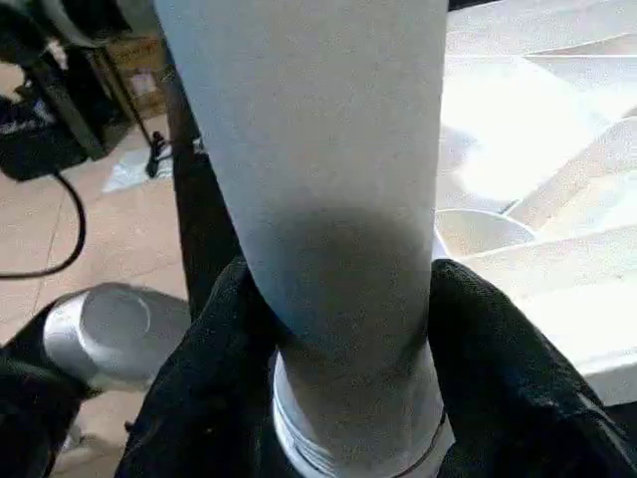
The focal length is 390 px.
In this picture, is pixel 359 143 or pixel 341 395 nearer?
pixel 359 143

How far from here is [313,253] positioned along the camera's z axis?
70 millimetres

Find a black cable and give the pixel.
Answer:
[82,226]

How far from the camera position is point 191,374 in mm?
69

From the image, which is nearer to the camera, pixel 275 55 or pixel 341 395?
pixel 275 55

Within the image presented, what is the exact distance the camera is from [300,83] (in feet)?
0.174

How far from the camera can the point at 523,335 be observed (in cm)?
7.3

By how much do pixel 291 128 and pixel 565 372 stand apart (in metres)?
0.060

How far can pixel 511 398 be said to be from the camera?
0.216 feet

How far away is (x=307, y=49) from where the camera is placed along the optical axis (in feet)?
0.166

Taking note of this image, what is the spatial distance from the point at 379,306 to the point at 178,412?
0.041 m

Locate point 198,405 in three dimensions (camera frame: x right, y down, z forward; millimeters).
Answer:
(-20, 27, 65)

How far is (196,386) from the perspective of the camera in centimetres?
6.7

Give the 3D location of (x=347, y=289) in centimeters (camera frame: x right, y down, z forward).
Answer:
(0.6, 0.9, 7.5)

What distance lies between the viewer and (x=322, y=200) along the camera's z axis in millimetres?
64

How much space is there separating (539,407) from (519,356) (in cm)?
1.0
